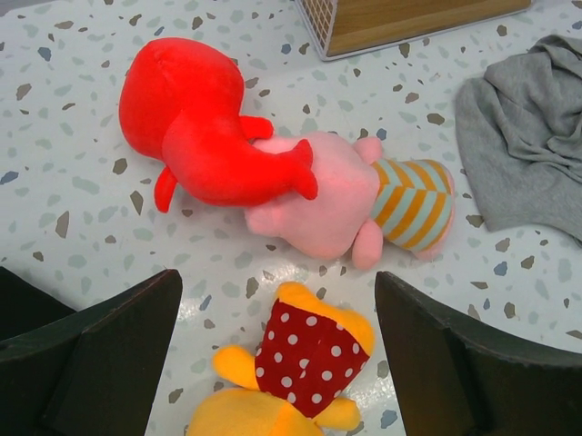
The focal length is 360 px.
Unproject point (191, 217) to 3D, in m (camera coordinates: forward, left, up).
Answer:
(0.361, 0.107, 0.003)

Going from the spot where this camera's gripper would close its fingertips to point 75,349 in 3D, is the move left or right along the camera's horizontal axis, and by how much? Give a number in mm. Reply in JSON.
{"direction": "left", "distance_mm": 39}

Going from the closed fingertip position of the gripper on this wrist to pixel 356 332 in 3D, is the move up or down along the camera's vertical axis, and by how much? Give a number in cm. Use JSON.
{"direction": "down", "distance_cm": 6.6}

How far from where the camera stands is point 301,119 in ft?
1.32

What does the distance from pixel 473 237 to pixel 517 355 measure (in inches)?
13.59

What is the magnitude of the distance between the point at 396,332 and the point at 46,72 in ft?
1.54

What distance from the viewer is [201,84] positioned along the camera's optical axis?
0.968ft

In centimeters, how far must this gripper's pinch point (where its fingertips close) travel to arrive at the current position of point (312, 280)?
20.8

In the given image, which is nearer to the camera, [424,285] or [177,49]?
[177,49]

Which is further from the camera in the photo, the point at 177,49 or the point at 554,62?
the point at 554,62

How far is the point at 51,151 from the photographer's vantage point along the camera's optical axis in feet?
1.21

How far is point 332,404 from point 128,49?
1.428 feet

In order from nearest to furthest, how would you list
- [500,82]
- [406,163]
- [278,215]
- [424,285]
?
[278,215] → [406,163] → [424,285] → [500,82]

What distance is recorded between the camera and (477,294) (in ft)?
1.18

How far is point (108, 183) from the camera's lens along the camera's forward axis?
36.4 centimetres

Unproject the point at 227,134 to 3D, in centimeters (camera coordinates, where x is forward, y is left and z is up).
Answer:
(28.2, 5.5, 6.9)

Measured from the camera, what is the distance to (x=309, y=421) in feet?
0.86

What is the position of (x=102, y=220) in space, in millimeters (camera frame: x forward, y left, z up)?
(353, 195, 1)

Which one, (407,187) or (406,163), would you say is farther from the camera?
(406,163)

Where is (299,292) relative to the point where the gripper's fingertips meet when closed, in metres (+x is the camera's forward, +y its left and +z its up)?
(0.153, -0.011, -0.037)

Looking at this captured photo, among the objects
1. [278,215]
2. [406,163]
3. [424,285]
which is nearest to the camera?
[278,215]

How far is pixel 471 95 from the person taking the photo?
1.326 feet

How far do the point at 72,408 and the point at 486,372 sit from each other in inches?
3.29

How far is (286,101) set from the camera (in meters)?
0.41

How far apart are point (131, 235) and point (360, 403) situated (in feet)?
0.89

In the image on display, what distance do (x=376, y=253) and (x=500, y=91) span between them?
0.25 m

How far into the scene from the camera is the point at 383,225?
1.028ft
